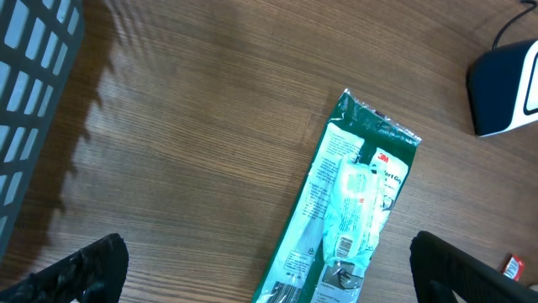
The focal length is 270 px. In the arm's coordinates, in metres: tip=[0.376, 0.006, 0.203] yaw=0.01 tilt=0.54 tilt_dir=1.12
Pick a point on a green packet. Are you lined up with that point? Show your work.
Green packet: pixel (363, 137)
Where the gripper would land: (218, 185)
Error right in the image ~ 0.176 m
Error up in the image ~ 0.058 m
Image right, in the arm's axes = (cos(yaw), sin(yaw)) = (cos(0.01), sin(0.01)) = (1.000, 0.010)
Image up, in the arm's axes = (-sin(yaw), cos(yaw)) = (-0.010, 1.000)
Move = error right * image right + error up * image up = 0.176 * (1.000, 0.010) + 0.058 * (-0.010, 1.000) = (0.175, 0.060) m
Goal = tip + move = (0.376, 0.006) + (0.175, 0.060) = (0.551, 0.066) m
Length of the move = sqrt(0.175**2 + 0.060**2) = 0.185 m
Lined up (within 0.02 m)? 0.185 >= 0.02, so no
